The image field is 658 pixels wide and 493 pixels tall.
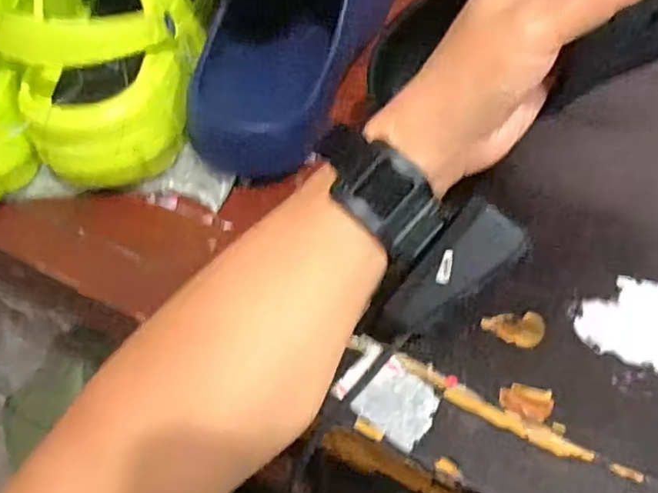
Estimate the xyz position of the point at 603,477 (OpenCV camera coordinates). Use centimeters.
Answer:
(12.5, 10.6, 27.6)

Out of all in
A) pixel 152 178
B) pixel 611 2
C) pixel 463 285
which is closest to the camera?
pixel 611 2

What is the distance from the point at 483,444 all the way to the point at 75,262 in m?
0.269

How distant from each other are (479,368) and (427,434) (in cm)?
4.5

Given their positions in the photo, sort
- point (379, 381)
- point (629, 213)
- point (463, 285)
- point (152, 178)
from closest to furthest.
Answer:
point (463, 285)
point (379, 381)
point (629, 213)
point (152, 178)

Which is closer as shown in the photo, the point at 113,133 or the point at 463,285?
the point at 463,285

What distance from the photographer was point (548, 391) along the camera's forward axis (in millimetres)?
302

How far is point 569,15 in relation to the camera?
0.791ft

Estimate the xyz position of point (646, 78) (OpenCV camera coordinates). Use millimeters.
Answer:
(226, -120, 443)

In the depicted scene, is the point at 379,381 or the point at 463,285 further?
the point at 379,381

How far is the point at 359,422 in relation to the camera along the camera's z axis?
0.298m

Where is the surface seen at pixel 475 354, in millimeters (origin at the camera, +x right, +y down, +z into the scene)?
(76, 58, 317)

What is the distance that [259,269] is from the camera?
0.273 meters

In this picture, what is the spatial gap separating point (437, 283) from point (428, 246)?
0.018m

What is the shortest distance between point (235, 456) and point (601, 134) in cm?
31.1

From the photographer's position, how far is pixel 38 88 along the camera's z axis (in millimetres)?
382

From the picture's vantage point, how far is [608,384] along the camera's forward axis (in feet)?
0.994

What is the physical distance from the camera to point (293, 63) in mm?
434

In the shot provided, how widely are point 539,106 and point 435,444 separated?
0.176 metres

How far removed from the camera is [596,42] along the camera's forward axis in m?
0.305

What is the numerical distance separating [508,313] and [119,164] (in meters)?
0.252

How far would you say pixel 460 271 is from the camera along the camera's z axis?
27.9 cm
